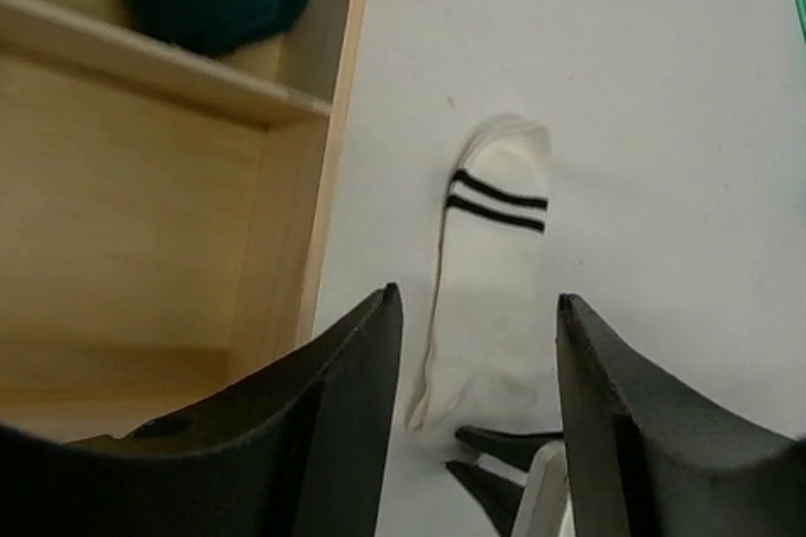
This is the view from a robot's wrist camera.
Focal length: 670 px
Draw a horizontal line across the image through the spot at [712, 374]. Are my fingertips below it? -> no
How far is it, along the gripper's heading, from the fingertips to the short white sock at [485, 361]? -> 0.096m
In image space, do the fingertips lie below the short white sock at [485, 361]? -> no
